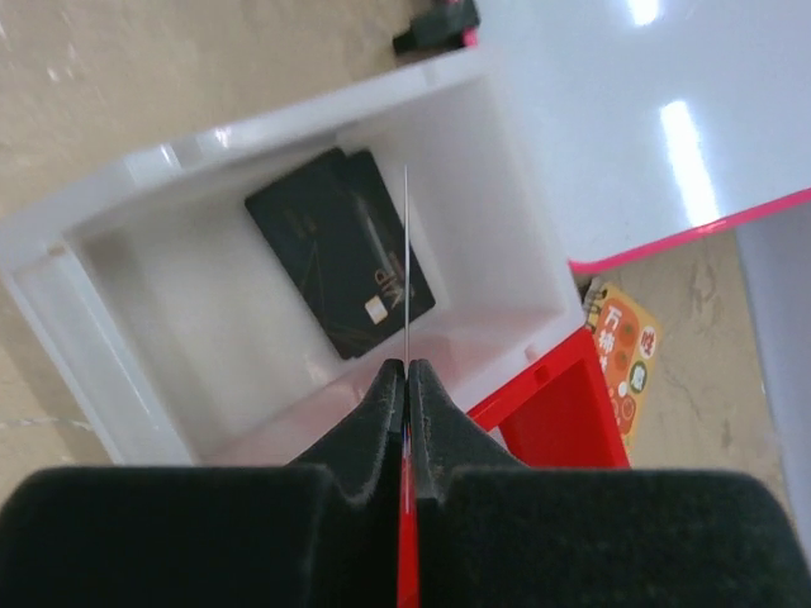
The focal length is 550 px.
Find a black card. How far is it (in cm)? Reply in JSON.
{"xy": [325, 215], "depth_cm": 24.9}
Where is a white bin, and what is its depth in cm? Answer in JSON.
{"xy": [213, 383], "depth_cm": 22.9}
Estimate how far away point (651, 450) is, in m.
0.391
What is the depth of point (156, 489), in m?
0.033
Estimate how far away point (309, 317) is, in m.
0.252
